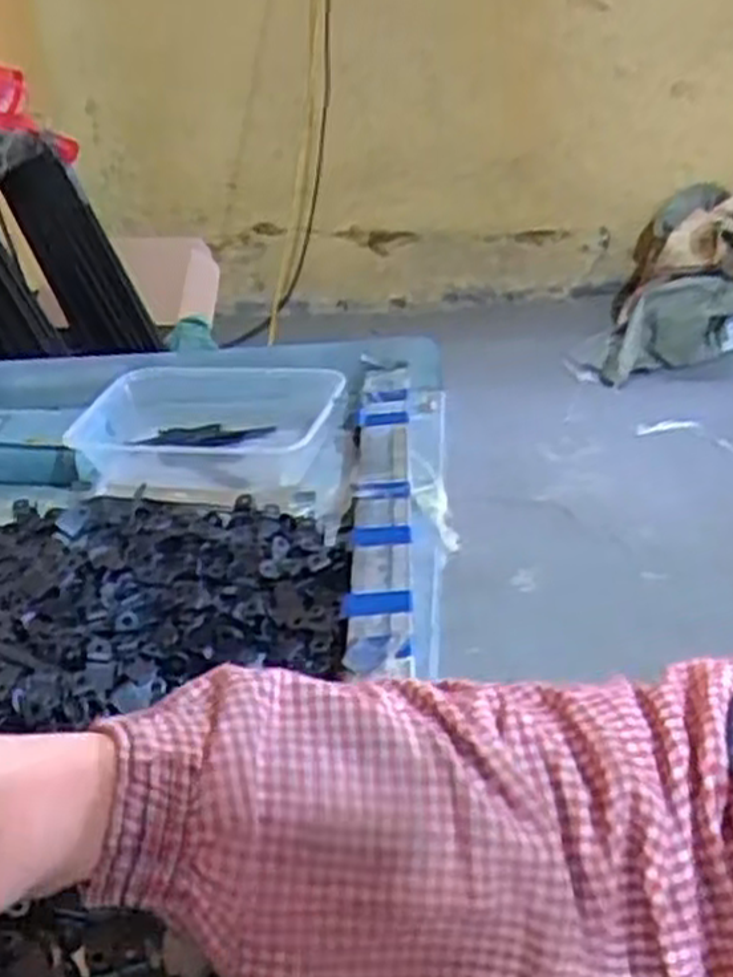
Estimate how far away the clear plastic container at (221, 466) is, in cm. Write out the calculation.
Endpoints: (66, 431), (327, 438)
Real span ≈ 16.7 cm
Span in pixels = √((327 − 66)² + (438 − 431)²) = 261 px
Focal length ≈ 1050 px
Depth = focal length × real span ÷ span in pixels = 1050 × 16.7 ÷ 261 = 67.2 cm
